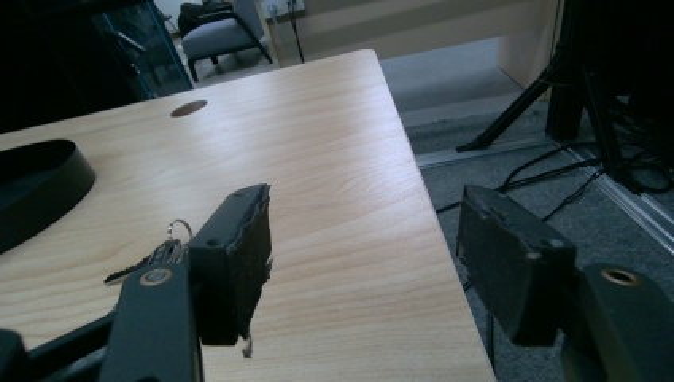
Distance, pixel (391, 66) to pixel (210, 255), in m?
1.803 metres.
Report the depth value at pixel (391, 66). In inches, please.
68.0 inches.
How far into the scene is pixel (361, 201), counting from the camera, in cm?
21.3 centimetres.
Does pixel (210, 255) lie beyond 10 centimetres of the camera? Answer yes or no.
No.
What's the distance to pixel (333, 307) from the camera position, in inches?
6.1 inches.
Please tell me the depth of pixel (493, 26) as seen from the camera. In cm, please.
124.0 centimetres.
